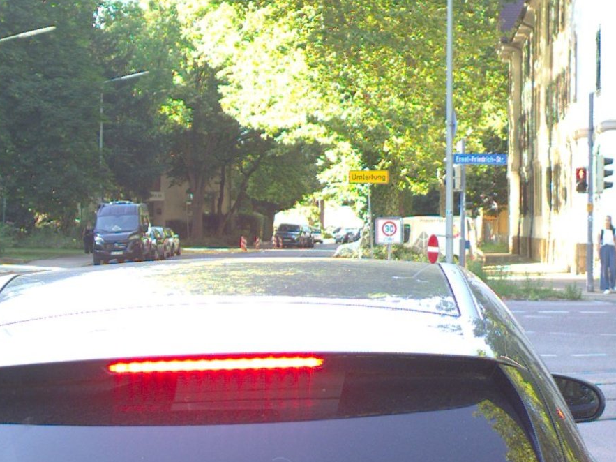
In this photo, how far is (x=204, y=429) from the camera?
13.3 feet

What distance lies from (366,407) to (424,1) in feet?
196

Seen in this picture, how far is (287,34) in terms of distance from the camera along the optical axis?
70882 mm

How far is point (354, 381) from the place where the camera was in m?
4.17

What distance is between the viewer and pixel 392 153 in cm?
6755

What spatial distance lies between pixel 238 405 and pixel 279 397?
0.07 m

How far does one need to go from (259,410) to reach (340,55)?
72.6 meters

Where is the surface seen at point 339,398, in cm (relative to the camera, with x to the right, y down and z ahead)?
(5, 29, 417)

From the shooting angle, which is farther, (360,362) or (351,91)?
(351,91)

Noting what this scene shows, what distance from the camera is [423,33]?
214ft

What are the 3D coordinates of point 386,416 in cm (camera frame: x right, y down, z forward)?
(13, 31, 407)

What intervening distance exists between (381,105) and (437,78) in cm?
323

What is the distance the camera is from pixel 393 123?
205 feet

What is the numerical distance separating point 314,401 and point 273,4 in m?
66.0

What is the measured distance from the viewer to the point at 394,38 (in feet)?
203

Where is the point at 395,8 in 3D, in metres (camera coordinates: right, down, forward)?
(2.34, -5.90, 64.01)

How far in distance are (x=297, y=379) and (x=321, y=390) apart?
0.08 meters

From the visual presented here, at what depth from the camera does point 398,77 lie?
7504 cm

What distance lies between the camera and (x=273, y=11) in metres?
67.2
